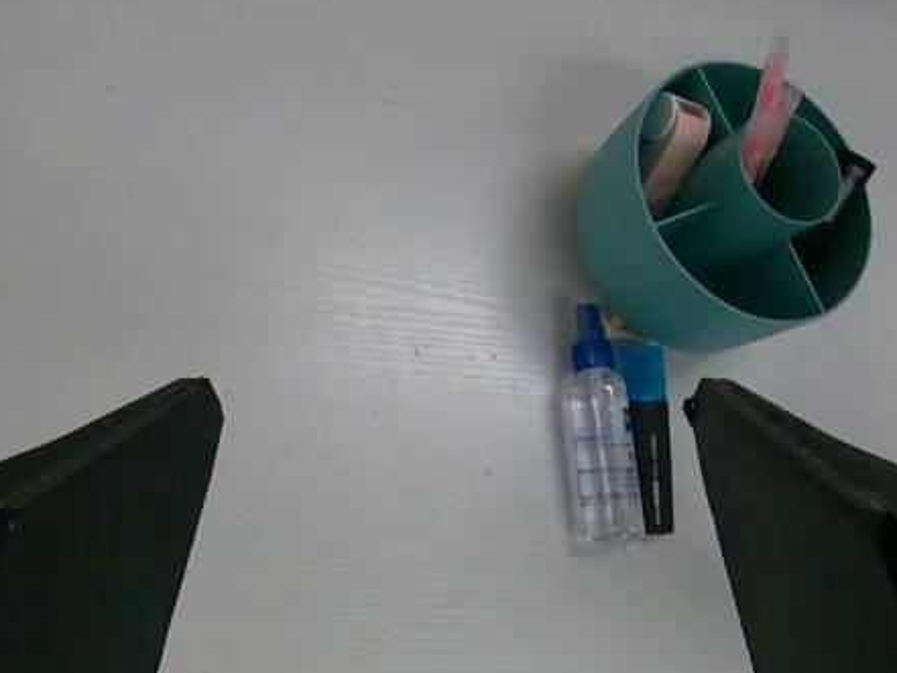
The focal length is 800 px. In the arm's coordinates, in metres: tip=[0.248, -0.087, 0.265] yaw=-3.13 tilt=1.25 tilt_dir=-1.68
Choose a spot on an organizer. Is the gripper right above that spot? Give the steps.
Organizer: pixel (684, 287)
Spot straight below the gripper: (294, 512)
Offset right in the picture ≈ 0.172 m
Offset up in the picture ≈ 0.104 m
Picture right, in the arm's axes = (cos(yaw), sin(yaw)) = (cos(-3.13), sin(-3.13)) = (-1.000, -0.012)
Picture up, in the arm's axes = (-sin(yaw), cos(yaw)) = (0.012, -1.000)
Move = offset right × picture right + offset up × picture up = 0.172 × (-1.000, -0.012) + 0.104 × (0.012, -1.000) = (-0.171, -0.106) m
New position = tip + move = (0.248, -0.087) + (-0.171, -0.106) = (0.077, -0.193) m
Length of the move = √((-0.171)² + (-0.106)²) = 0.201 m
Lined up (within 0.02 m)? 0.201 ≥ 0.02, so no
